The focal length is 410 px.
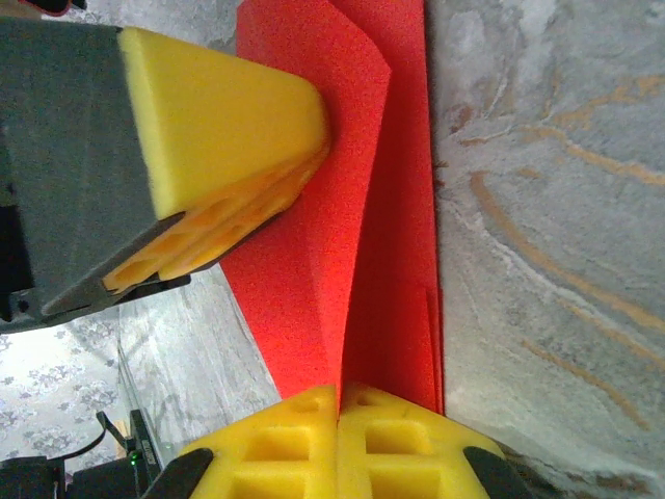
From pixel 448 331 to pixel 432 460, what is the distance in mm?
25

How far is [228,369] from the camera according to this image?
0.19 metres

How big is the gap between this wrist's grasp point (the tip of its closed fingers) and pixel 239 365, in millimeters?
96

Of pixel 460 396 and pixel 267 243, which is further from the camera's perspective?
pixel 267 243

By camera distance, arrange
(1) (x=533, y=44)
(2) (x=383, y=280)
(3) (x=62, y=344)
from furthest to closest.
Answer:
(3) (x=62, y=344), (2) (x=383, y=280), (1) (x=533, y=44)

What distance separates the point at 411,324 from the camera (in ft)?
0.28

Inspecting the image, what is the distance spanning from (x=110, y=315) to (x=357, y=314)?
2.149 feet

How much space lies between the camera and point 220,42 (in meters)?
0.18

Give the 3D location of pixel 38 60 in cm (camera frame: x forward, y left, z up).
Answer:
(7.6, 5.5, 3.6)

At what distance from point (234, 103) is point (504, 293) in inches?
2.41

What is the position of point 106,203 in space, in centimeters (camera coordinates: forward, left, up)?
(7.6, 4.3, 0.9)

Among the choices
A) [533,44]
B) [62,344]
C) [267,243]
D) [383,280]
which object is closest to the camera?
[533,44]

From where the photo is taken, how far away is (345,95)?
0.09 meters

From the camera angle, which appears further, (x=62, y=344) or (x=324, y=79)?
(x=62, y=344)

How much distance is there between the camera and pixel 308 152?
0.09m

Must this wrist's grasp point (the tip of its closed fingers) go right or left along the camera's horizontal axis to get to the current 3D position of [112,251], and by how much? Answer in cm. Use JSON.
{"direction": "left", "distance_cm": 4.3}

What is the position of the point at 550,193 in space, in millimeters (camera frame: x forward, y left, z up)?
(60, -32, 8)

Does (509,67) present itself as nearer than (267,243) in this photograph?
Yes

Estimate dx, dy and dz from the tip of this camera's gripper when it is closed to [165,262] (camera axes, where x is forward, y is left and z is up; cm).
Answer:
(0.7, 4.3, 3.2)

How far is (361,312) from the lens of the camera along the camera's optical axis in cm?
9.5

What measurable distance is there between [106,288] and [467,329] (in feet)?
0.25

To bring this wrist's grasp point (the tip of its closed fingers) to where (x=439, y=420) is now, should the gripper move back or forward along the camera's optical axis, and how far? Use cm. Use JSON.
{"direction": "back", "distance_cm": 2.1}

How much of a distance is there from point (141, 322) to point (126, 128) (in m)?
0.40

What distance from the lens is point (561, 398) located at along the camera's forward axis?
6.0cm

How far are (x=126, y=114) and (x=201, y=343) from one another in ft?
0.58

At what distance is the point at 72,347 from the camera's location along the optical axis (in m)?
0.61

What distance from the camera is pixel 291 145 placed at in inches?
3.34
